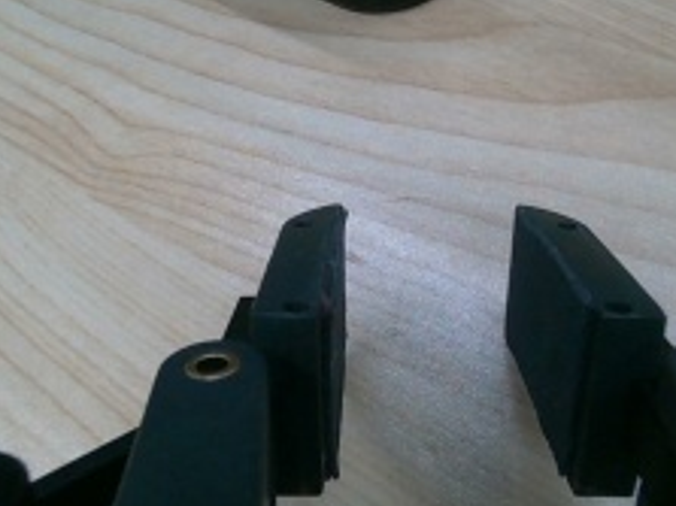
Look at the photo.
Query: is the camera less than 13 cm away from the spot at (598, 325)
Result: Yes.
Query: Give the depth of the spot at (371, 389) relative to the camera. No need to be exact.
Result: 11 cm.
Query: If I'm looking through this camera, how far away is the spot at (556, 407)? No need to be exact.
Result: 8 cm.
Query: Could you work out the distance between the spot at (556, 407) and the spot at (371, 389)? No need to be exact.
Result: 4 cm.
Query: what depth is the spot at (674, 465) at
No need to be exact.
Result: 7 cm.
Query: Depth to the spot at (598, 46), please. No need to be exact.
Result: 14 cm.
